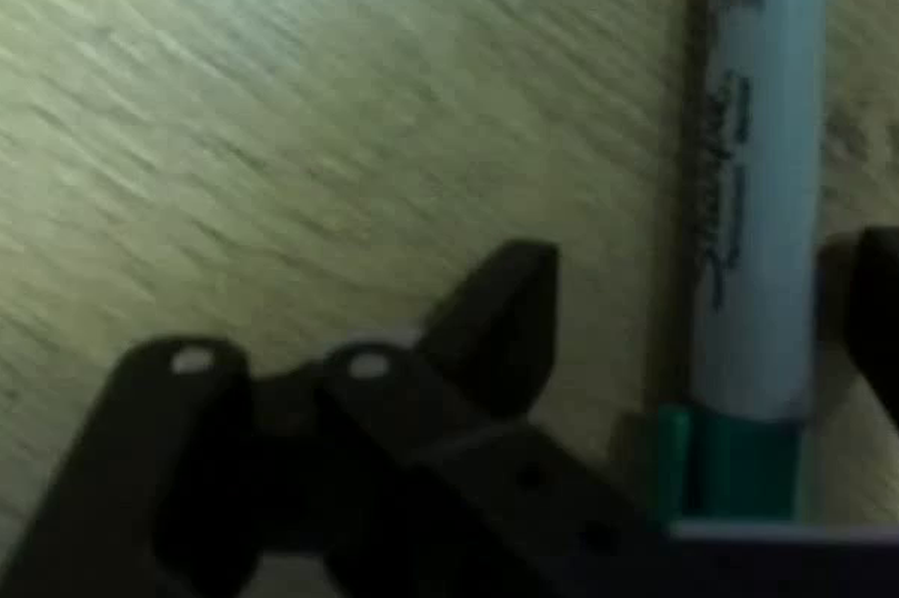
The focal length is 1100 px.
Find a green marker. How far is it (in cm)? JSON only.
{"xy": [765, 124], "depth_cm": 15.6}
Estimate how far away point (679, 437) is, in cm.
16.4
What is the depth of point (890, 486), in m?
0.183
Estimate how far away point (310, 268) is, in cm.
16.3
